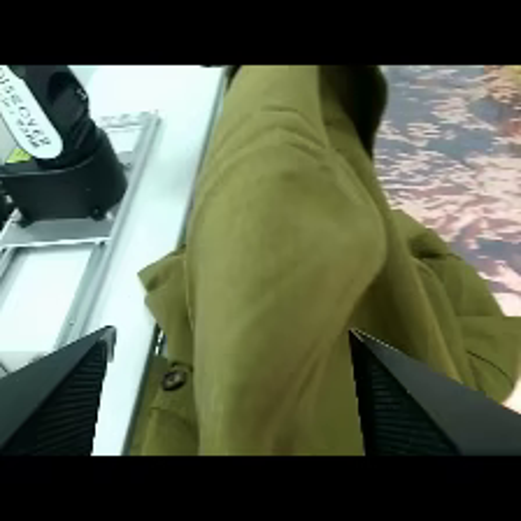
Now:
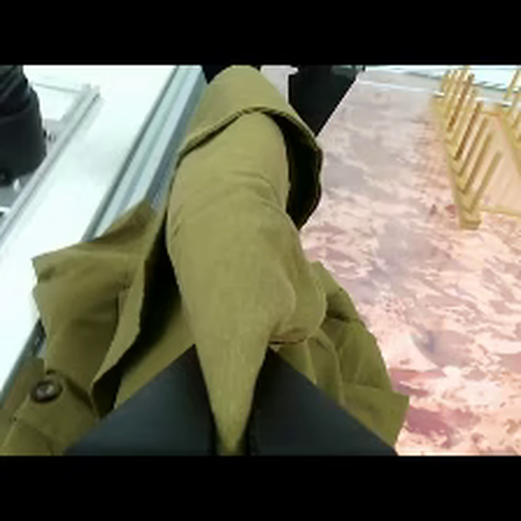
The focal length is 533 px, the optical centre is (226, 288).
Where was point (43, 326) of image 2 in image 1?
[160, 328]
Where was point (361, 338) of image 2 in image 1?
[460, 271]
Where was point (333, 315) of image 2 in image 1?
[427, 254]
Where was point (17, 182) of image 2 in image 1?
[109, 213]
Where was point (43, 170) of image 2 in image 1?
[128, 197]
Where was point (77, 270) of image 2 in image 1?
[177, 273]
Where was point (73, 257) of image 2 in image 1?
[171, 263]
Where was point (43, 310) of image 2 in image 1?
[156, 315]
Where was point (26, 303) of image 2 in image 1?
[142, 312]
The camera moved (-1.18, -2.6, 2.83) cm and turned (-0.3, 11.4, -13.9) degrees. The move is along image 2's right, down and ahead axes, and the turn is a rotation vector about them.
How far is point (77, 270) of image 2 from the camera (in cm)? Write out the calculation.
Same point in image 1: (177, 273)
Lens distortion: small
Without the rotation = (177, 273) rotated by (0.3, -11.4, 13.9) degrees = (73, 245)
Shift in y = 245 - 270 = -25 px
Pixels from centre = 245 - 288 = -43 px
Depth = (focal length * move down - pixels from centre * move ahead) / shift = (533 * (-2.6) - (-43) * 2.83) / (-25) = (-1385.8 - (-121.69)) / (-25) = -1264.11 / (-25) = 50.6 cm
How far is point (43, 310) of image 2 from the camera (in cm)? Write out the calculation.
Same point in image 1: (156, 315)
Lens distortion: small
Without the rotation = (156, 315) rotated by (0.3, -11.4, 13.9) degrees = (40, 282)
Shift in y = 282 - 310 = -28 px
Pixels from centre = 282 - 288 = -6 px
Depth = (focal length * move down - pixels from centre * move ahead) / shift = (533 * (-2.6) - (-6) * 2.83) / (-28) = (-1385.8 - (-16.98)) / (-28) = -1368.82 / (-28) = 48.9 cm
